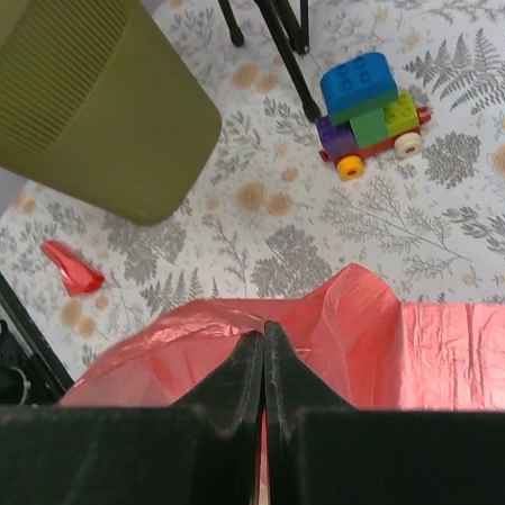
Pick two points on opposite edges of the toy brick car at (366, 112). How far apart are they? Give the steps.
True span ~ 9.7 cm
Endpoints: (318, 132), (409, 96)
Apparent span = sqrt((409 - 318)**2 + (132 - 96)**2) = 98 px
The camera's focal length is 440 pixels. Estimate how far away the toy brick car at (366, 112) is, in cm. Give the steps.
Depth = focal length * true span / apparent span = 440 * 9.7 / 98 = 43.6 cm
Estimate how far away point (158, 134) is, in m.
0.496
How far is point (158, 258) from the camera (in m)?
0.577
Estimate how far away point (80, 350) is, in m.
0.591
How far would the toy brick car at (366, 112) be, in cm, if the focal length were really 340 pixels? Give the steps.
Depth = focal length * true span / apparent span = 340 * 9.7 / 98 = 33.7 cm
